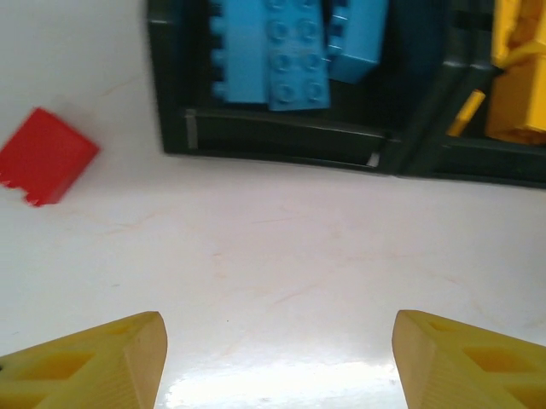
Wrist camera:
From the end effector fingertips to the containers located at (x=281, y=136) it is 93 millimeters.
